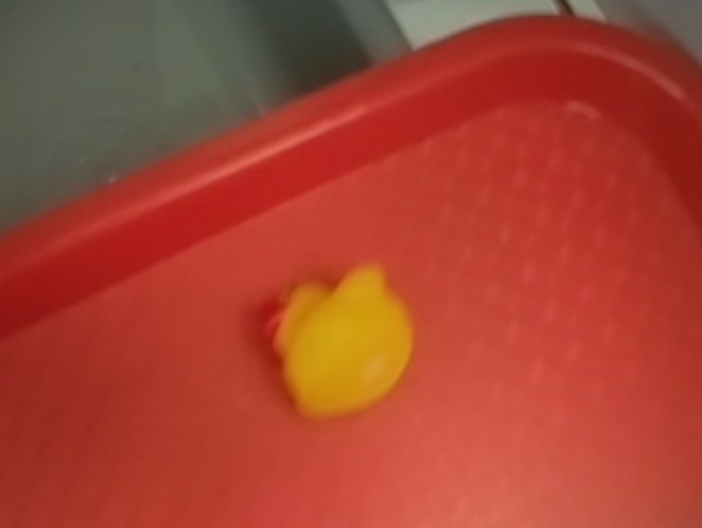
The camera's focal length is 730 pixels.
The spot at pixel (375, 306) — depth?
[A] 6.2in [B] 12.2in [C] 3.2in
A
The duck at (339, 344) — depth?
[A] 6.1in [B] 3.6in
A
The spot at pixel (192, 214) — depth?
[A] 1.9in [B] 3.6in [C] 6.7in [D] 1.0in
C
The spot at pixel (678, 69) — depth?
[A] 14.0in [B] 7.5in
B
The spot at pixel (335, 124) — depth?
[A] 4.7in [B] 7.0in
B
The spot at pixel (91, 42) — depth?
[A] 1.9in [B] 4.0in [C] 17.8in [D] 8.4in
D
